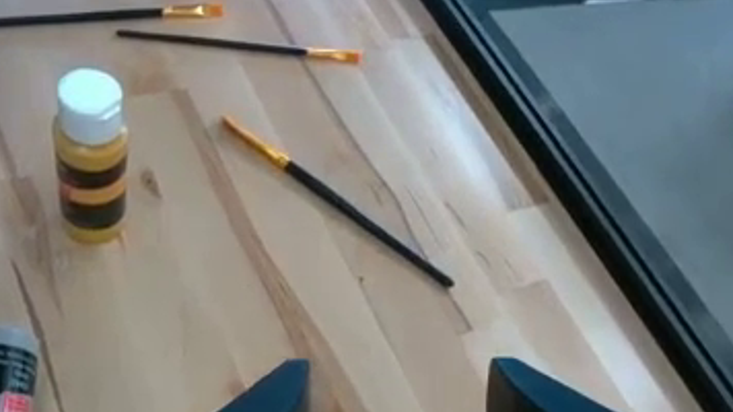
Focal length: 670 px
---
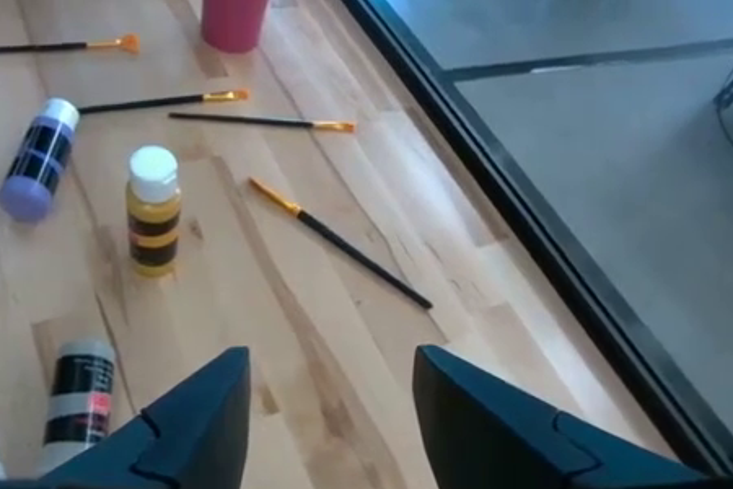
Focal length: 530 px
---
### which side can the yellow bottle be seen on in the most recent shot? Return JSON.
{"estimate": "left"}

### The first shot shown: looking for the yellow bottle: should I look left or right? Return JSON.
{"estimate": "left"}

